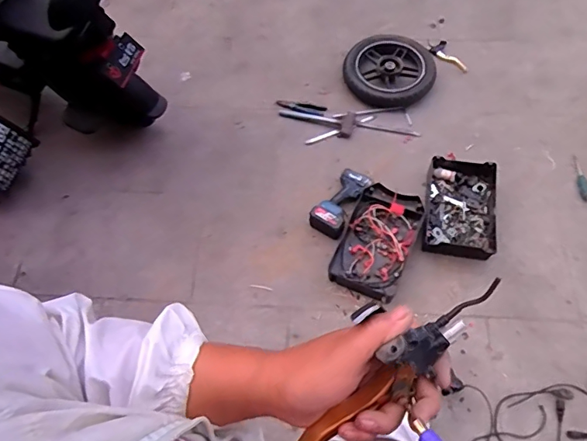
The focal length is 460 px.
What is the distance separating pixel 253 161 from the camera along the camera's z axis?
1.594 m

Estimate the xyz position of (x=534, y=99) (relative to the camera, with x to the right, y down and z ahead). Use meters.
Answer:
(0.886, -0.443, 1.716)

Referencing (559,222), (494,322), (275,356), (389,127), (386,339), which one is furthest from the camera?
(389,127)

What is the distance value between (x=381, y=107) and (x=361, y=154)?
0.714 ft

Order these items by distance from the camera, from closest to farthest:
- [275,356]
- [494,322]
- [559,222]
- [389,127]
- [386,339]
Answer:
[386,339]
[275,356]
[494,322]
[559,222]
[389,127]

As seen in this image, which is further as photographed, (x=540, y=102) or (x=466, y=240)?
(x=540, y=102)

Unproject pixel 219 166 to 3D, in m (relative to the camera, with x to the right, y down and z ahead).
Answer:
(-0.254, -0.185, 1.590)

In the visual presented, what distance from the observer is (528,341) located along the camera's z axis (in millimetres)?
1319

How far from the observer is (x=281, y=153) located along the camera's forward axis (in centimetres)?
160.8

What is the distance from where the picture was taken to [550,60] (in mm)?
1804

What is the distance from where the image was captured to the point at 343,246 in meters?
1.471

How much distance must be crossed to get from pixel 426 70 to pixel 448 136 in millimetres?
290

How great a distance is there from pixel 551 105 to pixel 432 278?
0.832 m

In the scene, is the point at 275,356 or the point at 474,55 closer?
the point at 275,356

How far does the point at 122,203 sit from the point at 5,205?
15.89 inches

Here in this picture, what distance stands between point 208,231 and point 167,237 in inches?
5.26

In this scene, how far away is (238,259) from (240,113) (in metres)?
0.581

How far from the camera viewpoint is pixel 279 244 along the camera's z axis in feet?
4.806

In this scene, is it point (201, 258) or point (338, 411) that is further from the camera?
point (201, 258)

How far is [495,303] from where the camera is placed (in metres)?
1.357

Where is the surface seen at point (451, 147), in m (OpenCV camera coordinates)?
(0.552, -0.256, 1.627)

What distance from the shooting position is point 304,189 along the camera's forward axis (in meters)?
1.544

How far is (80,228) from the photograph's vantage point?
147.2 cm
